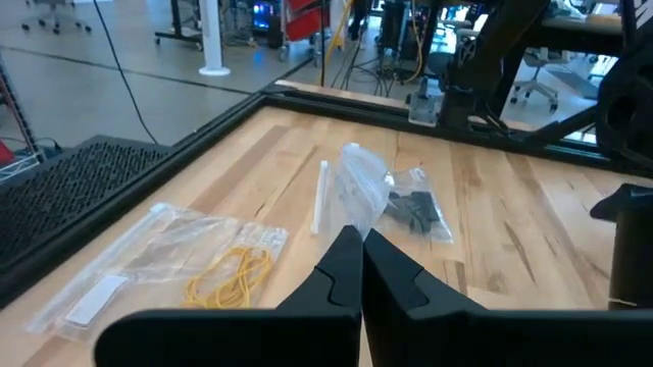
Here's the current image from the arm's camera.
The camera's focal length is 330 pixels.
depth of the spot at pixel <177, 286> It's 28.0 centimeters away.
Depth of the spot at pixel <498, 178> from the viewer? It's about 49.9 centimeters away.
Estimate depth: the spot at pixel <543, 280>. 33.1 centimeters or so.
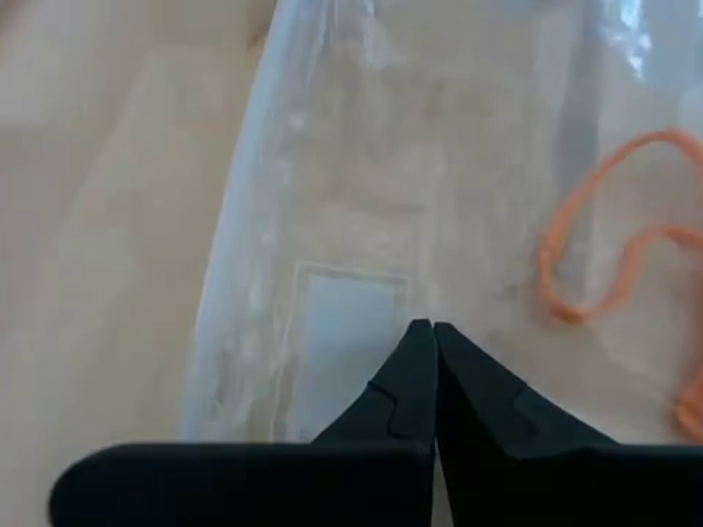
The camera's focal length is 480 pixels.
depth of the spot at pixel <491, 191> It's 11.4 centimeters away.
Depth of the spot at pixel <84, 98> from the viewer? It's about 12.6 centimeters away.
Estimate depth: the spot at pixel <552, 163>. 11.5 centimeters or so.
